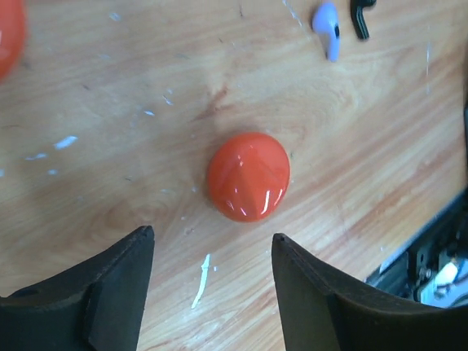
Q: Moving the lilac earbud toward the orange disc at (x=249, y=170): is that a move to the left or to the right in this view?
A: left
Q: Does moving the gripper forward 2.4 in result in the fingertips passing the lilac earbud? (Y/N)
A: N
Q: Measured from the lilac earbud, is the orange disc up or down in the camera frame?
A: down
